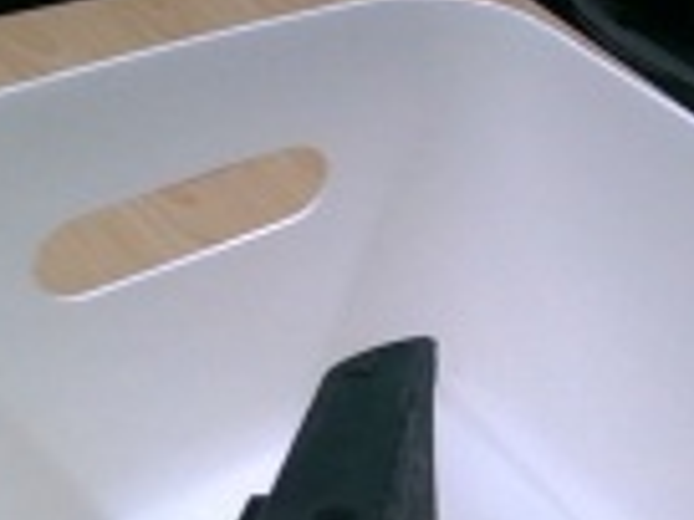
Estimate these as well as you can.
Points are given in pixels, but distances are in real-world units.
1. Compute the norm of the vector from the point at (681, 303) to the point at (385, 38). A rough figure will do.
approx. 105 millimeters
2. Give the depth of the point at (273, 206) relative to the camera. A rough figure will do.
approx. 473 millimeters
3. What distance separates the point at (385, 38) from the camera? A rough figure will do.
approx. 301 millimeters
4. how far away is the point at (681, 303) from the camera in this shot
A rough figure will do.
approx. 281 millimeters
